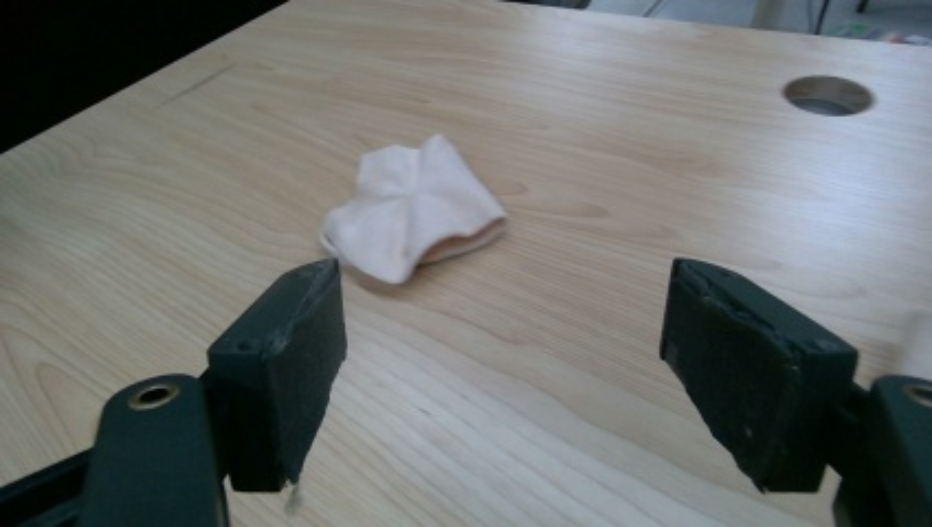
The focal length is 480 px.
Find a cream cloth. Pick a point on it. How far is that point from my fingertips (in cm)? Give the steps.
Where the fingertips would meet: at (502, 290), depth ≈ 11.2 cm
Cream cloth: at (423, 214), depth ≈ 25.8 cm
Ahead = object depth − fingertip depth = 25.8 − 11.2 = 14.6 cm
Right of the fingertips ≈ -3.1 cm
Down from the fingertips ≈ -3.3 cm
Straight-line distance = √(ahead² + right² + down²) = √(14.6² + (-3.1)² + (-3.3)²) = 15.3 cm
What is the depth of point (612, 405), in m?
0.188
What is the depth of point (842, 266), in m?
0.217
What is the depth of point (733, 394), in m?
0.078
